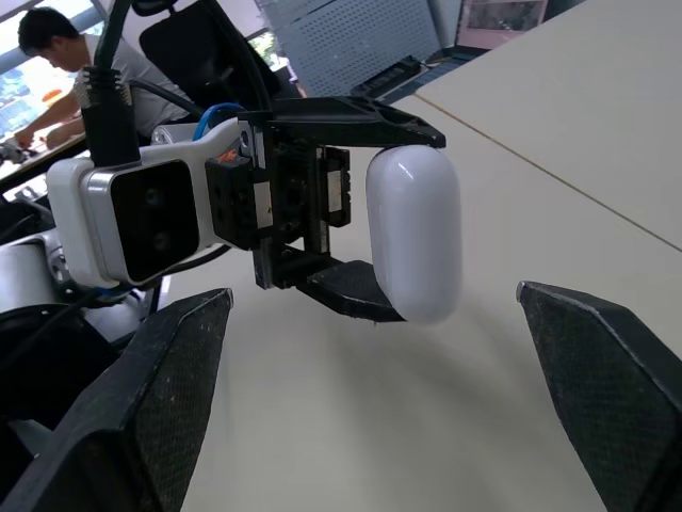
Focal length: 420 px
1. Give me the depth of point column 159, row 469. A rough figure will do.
6 centimetres
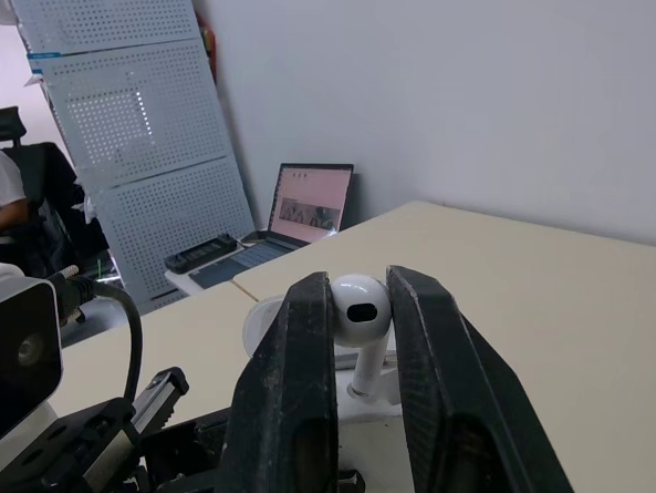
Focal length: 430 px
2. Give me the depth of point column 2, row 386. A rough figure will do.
11 centimetres
